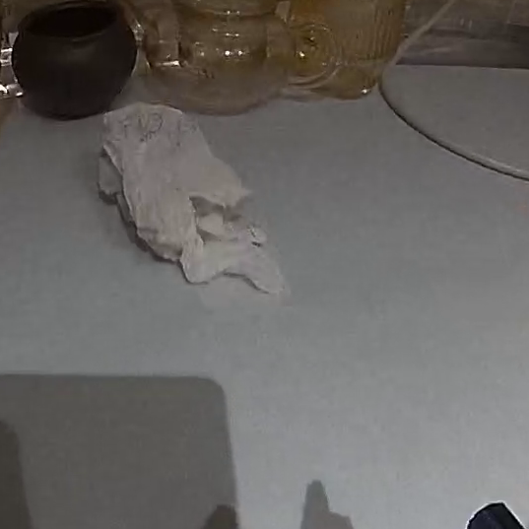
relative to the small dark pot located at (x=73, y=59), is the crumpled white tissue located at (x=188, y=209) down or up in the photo Down
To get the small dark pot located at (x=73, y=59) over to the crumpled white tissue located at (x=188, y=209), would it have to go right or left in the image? Right
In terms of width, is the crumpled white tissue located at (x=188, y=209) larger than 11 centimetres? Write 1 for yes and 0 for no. 0
